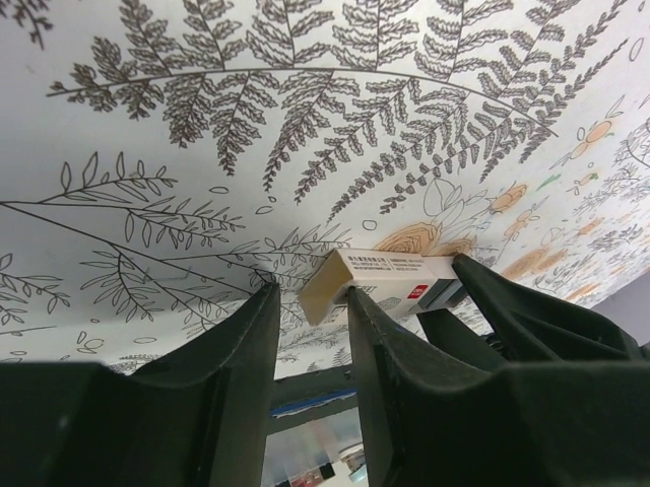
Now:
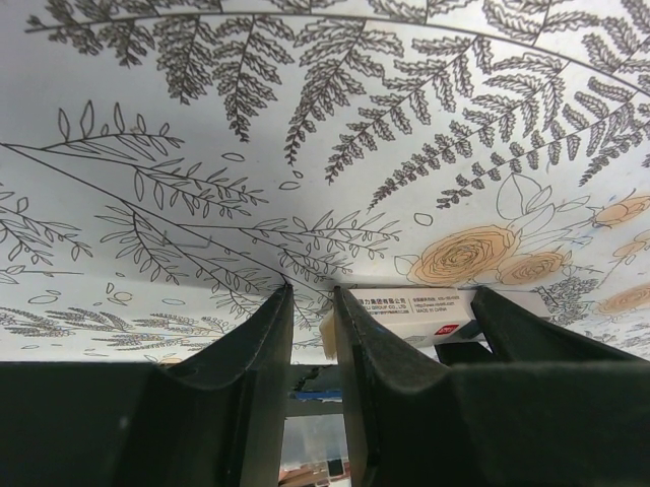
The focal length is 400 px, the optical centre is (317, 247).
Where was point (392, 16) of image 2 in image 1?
[352, 67]
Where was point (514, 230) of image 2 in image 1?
[436, 225]
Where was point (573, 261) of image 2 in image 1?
[478, 244]
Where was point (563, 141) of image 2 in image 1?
[468, 150]
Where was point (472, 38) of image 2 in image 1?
[407, 79]
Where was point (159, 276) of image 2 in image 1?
[135, 315]
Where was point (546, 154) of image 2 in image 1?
[457, 161]
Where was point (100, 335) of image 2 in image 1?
hidden
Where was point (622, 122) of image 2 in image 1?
[504, 132]
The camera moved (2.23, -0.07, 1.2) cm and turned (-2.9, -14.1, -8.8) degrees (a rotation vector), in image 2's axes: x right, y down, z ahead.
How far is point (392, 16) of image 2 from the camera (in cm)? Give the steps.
Match in image 1: (352, 67)
Lens distortion: small
Corrected for the turn = (352, 67) rotated by (2.9, 14.1, 8.8) degrees = (490, 46)
Shift in x = 490 − 392 = 98 px
Pixels from centre = 490 − 317 = 173 px
Depth = (focal length × move right − pixels from centre × move ahead) / shift = (400 × 2.23 − 173 × 1.2) / 98 = (892 − 207.6) / 98 = 684.4 / 98 = 7.0 cm
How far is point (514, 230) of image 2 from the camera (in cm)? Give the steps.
Match in image 1: (436, 225)
Lens distortion: small
Corrected for the turn = (436, 225) rotated by (2.9, 14.1, 8.8) degrees = (558, 230)
Shift in x = 558 − 514 = 44 px
Pixels from centre = 558 − 317 = 241 px
Depth = (focal length × move right − pixels from centre × move ahead) / shift = (400 × 2.23 − 241 × 1.2) / 44 = (892 − 289.2) / 44 = 602.8 / 44 = 13.7 cm
